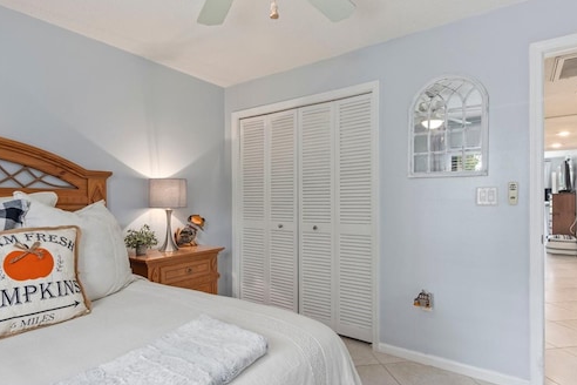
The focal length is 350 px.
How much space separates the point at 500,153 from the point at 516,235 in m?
0.52

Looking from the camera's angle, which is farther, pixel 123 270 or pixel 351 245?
pixel 351 245

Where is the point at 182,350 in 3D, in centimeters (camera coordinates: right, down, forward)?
(-31, 46, 102)

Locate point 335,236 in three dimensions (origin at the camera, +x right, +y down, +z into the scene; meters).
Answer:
(0.40, 0.37, 2.94)

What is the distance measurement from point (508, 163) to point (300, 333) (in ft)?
5.77

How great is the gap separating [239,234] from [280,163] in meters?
0.88

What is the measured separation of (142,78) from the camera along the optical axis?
9.47ft

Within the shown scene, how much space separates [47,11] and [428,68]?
254 cm

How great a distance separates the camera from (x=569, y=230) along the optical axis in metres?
7.37

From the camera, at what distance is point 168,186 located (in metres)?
2.77

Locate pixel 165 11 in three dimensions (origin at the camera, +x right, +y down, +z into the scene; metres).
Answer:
(-0.78, -1.16, 2.24)

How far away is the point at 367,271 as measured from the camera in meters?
2.76

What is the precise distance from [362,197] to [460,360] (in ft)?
4.29

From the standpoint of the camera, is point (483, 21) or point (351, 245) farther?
point (351, 245)

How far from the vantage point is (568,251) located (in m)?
6.79

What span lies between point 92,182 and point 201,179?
3.46 ft

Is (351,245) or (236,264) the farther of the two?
(236,264)

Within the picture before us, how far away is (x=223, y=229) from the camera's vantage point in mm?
3592

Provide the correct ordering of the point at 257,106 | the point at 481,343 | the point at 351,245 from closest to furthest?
the point at 481,343 → the point at 351,245 → the point at 257,106

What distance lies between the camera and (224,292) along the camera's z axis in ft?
12.0

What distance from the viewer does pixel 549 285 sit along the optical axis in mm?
4636

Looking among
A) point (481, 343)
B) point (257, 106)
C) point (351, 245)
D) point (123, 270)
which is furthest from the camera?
point (257, 106)

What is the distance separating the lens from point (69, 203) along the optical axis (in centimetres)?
233
